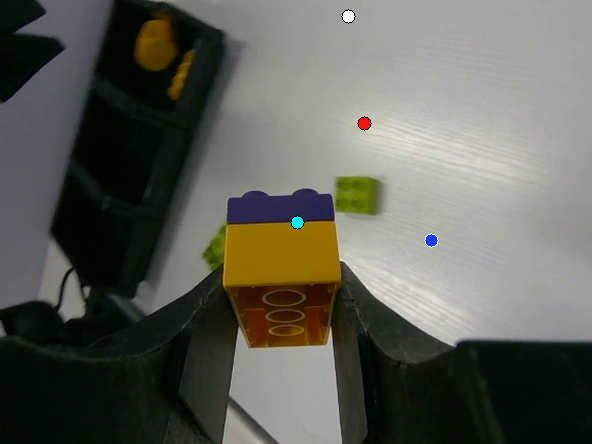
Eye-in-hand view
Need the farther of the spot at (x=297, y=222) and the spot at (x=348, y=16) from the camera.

The spot at (x=348, y=16).

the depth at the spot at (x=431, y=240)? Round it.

32 centimetres.

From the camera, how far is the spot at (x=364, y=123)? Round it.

36 centimetres.

